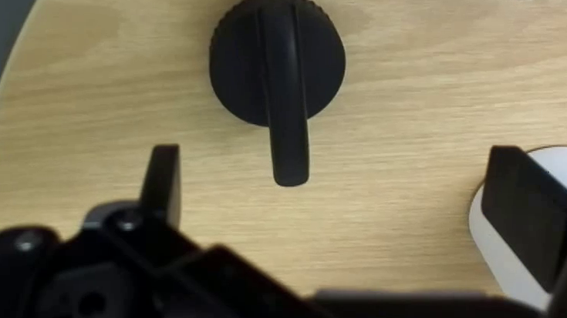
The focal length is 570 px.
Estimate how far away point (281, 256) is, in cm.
36.8
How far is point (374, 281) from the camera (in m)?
0.38
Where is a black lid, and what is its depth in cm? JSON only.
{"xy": [248, 59], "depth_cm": 26.9}
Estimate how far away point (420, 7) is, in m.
0.29
